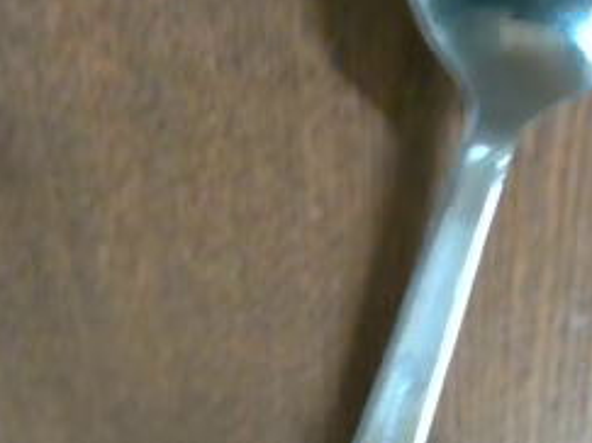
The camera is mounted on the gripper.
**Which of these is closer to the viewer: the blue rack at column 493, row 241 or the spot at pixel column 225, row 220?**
The camera can't see the blue rack from here.

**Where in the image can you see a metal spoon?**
column 542, row 37

